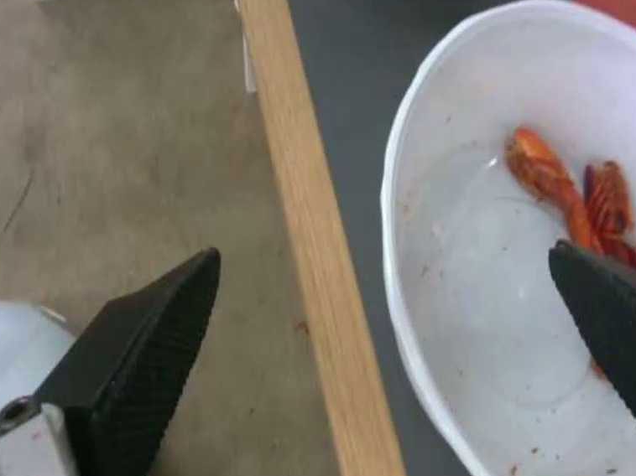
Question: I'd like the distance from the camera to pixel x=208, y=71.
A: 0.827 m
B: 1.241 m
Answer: B

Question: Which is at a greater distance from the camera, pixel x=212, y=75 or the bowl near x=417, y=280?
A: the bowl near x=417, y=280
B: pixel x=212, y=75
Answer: B

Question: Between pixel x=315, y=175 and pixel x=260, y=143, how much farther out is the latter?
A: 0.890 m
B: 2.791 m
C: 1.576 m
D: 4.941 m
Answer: A

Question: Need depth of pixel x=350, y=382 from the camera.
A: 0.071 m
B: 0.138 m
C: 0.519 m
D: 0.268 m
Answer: D

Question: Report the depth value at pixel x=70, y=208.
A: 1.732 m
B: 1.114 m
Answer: B

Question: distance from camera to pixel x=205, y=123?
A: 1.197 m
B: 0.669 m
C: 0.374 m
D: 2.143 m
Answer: A

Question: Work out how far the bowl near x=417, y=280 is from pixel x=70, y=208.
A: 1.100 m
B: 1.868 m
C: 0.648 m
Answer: A

